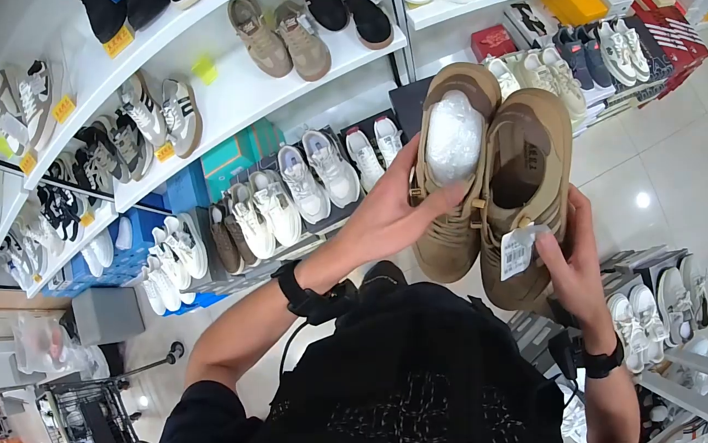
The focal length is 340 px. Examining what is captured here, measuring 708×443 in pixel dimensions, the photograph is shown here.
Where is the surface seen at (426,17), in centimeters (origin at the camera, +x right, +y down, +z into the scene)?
(18.2, -53.6, 75.4)

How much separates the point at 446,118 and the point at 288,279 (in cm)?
22.2

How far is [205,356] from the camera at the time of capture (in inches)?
13.73

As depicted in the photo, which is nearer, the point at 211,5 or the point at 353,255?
the point at 353,255

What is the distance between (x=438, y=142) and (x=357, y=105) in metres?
1.360

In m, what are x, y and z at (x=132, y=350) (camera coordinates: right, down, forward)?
(-1.415, 0.812, 1.690)

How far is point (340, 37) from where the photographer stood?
85.8 centimetres

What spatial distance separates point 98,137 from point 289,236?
0.754 m

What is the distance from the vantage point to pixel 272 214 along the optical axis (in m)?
1.044

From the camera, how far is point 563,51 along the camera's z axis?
3.037 ft

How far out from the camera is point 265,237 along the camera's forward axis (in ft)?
3.539

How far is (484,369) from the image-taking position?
0.871ft

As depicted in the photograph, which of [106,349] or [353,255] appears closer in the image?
[353,255]

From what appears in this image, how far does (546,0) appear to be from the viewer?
1124 mm

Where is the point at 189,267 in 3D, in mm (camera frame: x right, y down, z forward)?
(-619, 171, 1155)

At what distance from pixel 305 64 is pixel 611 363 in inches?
34.77

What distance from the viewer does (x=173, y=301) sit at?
132.8 cm

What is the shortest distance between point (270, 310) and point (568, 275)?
320 mm

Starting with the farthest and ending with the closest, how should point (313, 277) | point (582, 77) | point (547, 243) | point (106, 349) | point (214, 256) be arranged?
point (106, 349) → point (214, 256) → point (582, 77) → point (313, 277) → point (547, 243)

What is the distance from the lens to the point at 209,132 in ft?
3.025

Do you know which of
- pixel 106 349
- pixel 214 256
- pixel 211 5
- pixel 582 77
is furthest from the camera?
pixel 106 349

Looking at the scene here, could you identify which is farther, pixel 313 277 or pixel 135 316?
pixel 135 316

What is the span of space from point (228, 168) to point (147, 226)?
59.0 cm
